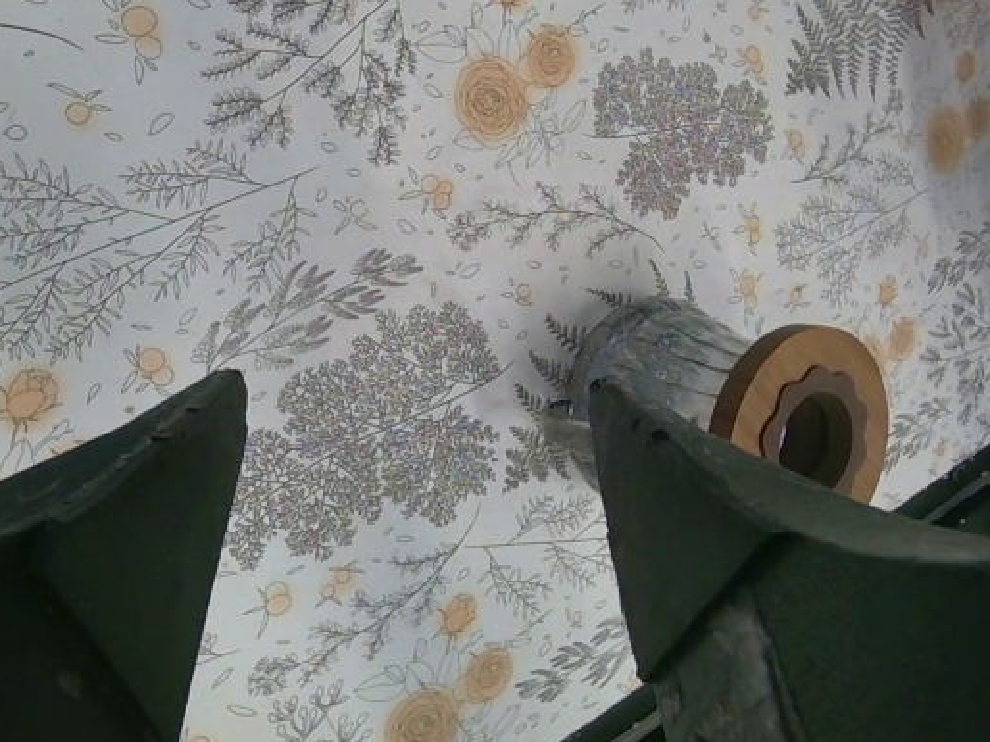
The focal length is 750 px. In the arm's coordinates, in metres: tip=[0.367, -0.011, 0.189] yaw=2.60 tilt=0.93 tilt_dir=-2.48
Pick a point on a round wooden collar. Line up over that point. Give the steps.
Round wooden collar: at (794, 364)
Going straight down, the gripper lands at: (232, 329)
Offset right in the picture ≈ 0.202 m
Offset up in the picture ≈ -0.012 m
Picture right, in the arm's axes = (cos(yaw), sin(yaw)) = (cos(2.60), sin(2.60)) = (-0.857, 0.516)
Picture up, in the arm's axes = (-sin(yaw), cos(yaw)) = (-0.516, -0.857)
Move = offset right · picture right + offset up · picture up = 0.202 · (-0.857, 0.516) + (-0.012) · (-0.516, -0.857) = (-0.167, 0.115) m
Goal = tip + move = (0.367, -0.011) + (-0.167, 0.115) = (0.200, 0.104) m
Length of the move = √((-0.167)² + 0.115²) = 0.203 m
Already lined up (within 0.02 m)? 0.203 ≥ 0.02, so no
